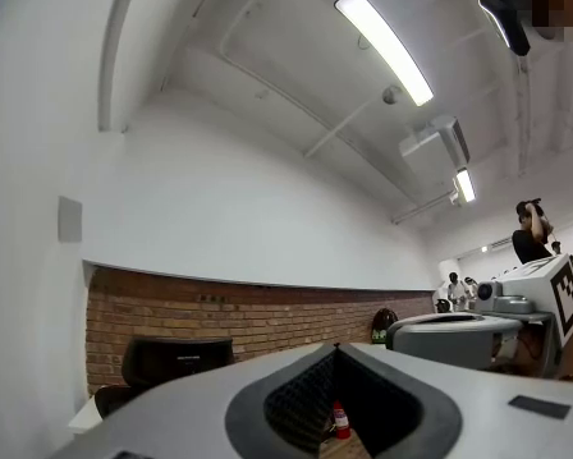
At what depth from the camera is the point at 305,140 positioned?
2560 millimetres

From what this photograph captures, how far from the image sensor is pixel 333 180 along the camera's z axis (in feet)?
9.55

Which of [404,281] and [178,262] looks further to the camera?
[404,281]

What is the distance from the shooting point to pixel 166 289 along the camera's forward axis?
1.30 metres

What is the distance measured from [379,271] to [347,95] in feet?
8.46

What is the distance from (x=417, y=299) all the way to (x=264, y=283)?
12.021ft

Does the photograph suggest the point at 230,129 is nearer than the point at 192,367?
No

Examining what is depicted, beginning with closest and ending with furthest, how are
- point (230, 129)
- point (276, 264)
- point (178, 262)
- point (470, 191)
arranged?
point (178, 262) → point (276, 264) → point (230, 129) → point (470, 191)

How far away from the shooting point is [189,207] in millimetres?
1521

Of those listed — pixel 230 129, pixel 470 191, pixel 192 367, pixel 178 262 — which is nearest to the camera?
pixel 192 367

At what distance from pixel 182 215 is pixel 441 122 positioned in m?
2.96

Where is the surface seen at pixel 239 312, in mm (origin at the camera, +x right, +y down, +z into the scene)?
(-401, 666, 1517)

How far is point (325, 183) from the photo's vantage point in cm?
274.5

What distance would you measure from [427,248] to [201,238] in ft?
18.03

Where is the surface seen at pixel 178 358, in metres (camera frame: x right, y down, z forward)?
(-0.331, 0.356, 0.478)

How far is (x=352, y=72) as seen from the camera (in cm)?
184.6

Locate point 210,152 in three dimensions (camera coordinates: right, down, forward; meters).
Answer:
(-0.738, -0.723, 1.810)

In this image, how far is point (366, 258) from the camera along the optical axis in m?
2.65

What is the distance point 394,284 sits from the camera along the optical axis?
2854 mm

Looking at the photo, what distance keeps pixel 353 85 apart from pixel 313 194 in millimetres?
1484

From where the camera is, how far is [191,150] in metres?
1.70

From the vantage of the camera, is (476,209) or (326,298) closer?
(326,298)

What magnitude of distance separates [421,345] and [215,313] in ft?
5.16
